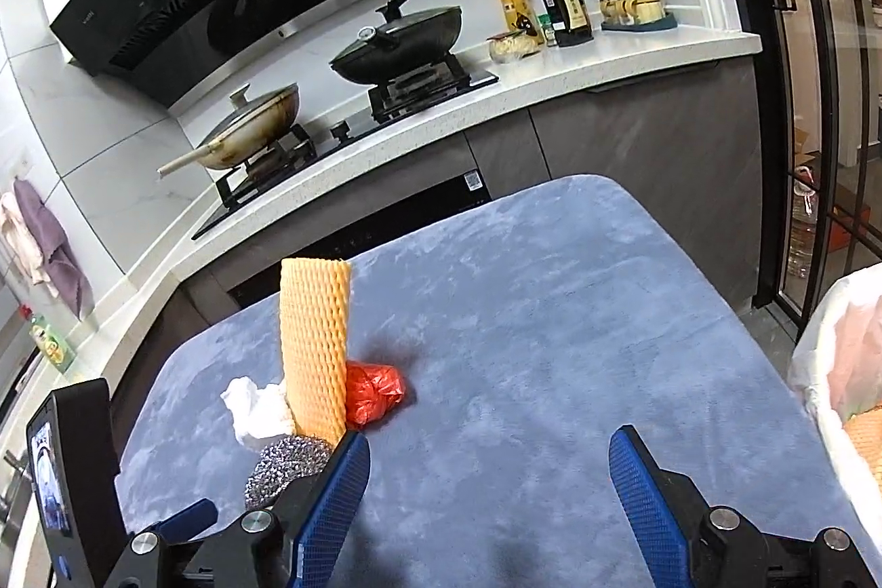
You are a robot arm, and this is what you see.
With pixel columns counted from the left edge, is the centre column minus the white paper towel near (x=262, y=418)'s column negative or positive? Positive
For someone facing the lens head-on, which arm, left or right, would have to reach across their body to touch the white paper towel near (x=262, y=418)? Left
